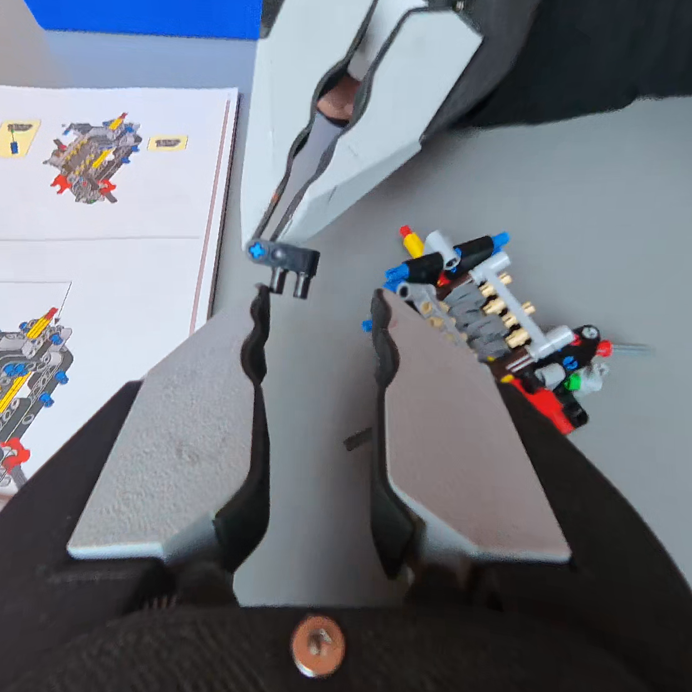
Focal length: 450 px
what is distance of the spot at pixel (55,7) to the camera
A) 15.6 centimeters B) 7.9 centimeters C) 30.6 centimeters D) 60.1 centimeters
C

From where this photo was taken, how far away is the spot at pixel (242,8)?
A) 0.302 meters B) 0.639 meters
A

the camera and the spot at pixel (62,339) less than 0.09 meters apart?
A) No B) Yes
A

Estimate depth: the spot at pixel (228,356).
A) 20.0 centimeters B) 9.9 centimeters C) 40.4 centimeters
B

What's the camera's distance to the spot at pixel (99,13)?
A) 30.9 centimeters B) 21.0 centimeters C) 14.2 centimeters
A

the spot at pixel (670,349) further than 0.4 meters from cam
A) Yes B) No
B

